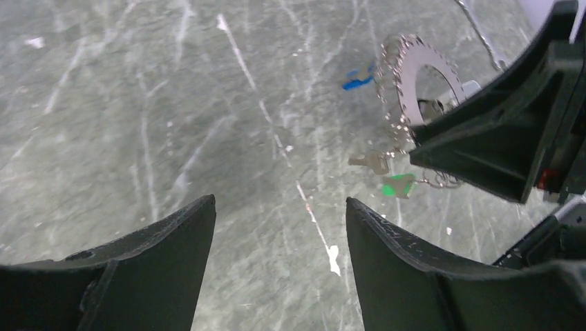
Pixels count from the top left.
The surface at (41, 127) is how far from the surface at (436, 67)?
Answer:
14.8 inches
what is distance between the surface at (245, 35) and the surface at (379, 259)
Answer:
12.9 inches
So how far is the surface at (144, 312) from the surface at (323, 38)?
Answer:
15.1 inches
does the surface at (409, 32) sit further than 30 inches away from the lens
Return a boolean.
Answer:
false
Distance to the surface at (245, 35) exceeds distance to the surface at (41, 127) by how much?
Answer:
3.6 inches
Need depth of the surface at (144, 312) from the camera.
Answer:
3.1 inches
What's the depth of the surface at (436, 67) in this frame?
Answer:
11.9 inches
In this photo, does the surface at (323, 38) lie less than 20 inches from the point the shot was taken from? Return a boolean.
Answer:
true
